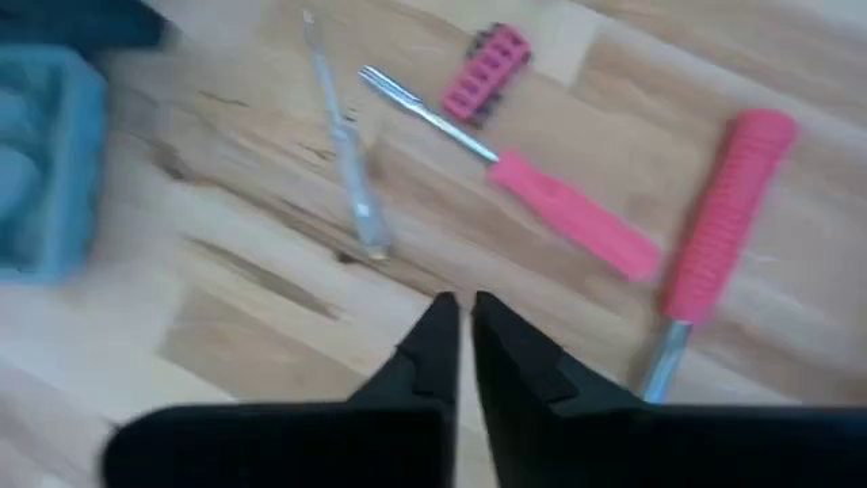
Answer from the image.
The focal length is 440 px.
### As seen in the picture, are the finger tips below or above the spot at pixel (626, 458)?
Above.

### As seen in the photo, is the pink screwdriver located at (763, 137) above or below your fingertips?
Above.

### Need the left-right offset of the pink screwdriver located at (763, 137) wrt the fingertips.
0.143 m to the right.

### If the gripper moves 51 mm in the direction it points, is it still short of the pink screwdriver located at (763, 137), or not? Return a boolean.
True

